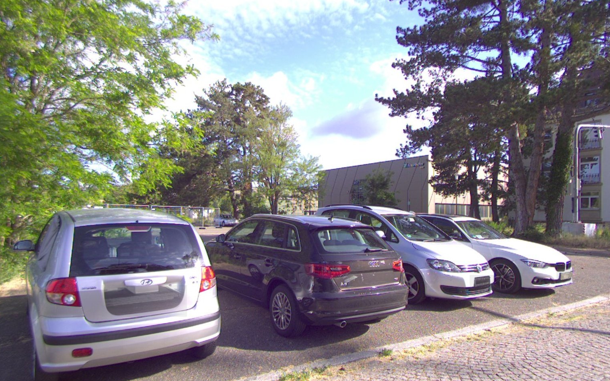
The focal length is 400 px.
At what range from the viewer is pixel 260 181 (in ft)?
181

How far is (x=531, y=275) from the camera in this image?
7794mm

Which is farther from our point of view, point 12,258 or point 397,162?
point 397,162

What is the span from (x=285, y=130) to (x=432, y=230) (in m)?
39.0

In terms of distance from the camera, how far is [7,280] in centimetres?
694

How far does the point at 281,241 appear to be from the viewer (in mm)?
5056

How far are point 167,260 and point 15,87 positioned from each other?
6.14m

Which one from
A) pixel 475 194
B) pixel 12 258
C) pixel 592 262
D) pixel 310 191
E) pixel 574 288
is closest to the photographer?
pixel 12 258

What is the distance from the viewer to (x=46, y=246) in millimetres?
3357

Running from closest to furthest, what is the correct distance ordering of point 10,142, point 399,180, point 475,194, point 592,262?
point 10,142 → point 592,262 → point 475,194 → point 399,180

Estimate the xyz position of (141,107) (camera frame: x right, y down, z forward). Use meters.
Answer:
(-3.56, -1.74, 8.55)

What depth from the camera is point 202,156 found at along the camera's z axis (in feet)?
162

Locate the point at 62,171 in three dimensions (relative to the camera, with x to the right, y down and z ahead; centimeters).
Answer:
(-405, -31, 642)

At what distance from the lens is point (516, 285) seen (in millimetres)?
8475

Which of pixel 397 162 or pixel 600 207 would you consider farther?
pixel 397 162

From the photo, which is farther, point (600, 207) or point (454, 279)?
point (600, 207)

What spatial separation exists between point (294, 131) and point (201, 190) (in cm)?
1289

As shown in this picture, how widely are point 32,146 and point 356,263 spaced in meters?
5.41

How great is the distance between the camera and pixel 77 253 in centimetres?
345

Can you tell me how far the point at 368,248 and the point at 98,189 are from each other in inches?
249

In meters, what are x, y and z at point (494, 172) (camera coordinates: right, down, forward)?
(21.89, -1.99, 47.30)

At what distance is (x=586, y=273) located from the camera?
10136mm

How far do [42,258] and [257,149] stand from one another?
140 ft
